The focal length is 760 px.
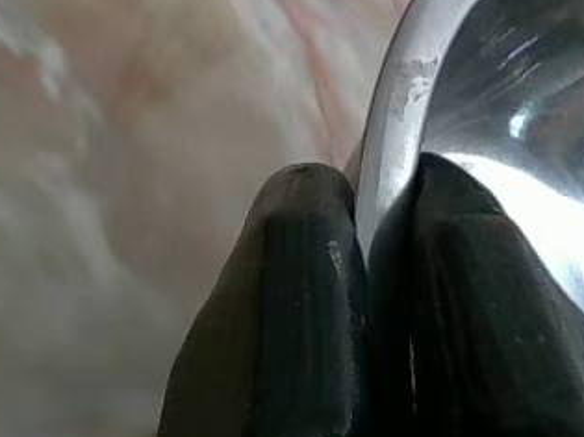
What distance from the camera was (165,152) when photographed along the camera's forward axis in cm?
22.4

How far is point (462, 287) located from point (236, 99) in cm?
21.5

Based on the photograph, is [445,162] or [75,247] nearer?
[445,162]

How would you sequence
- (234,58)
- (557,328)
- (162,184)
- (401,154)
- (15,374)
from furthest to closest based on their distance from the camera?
(234,58) > (162,184) > (15,374) > (401,154) > (557,328)

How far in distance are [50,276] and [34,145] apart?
3.8cm

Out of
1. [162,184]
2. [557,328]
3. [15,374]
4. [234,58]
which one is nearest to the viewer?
[557,328]

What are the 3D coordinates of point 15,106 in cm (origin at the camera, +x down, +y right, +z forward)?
(-2.9, -7.1, 19.2)

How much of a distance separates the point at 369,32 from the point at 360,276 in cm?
38.2

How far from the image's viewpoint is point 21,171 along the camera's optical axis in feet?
0.59

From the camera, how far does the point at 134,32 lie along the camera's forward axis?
251mm

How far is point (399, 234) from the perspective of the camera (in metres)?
0.08

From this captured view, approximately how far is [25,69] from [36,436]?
0.10 m

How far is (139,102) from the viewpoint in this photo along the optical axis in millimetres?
230

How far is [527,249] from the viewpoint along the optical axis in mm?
72

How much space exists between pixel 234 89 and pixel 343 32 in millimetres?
145

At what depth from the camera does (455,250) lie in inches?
2.80

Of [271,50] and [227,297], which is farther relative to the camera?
[271,50]

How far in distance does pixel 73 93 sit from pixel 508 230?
16.4 centimetres

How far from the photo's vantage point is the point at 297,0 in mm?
383

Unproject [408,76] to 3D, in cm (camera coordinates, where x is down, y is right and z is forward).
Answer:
(-1.8, 1.4, 9.2)

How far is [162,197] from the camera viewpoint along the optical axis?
212 millimetres

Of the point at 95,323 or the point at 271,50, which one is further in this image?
the point at 271,50

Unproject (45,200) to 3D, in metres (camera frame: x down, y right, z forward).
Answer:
(-0.004, -0.059, 0.181)
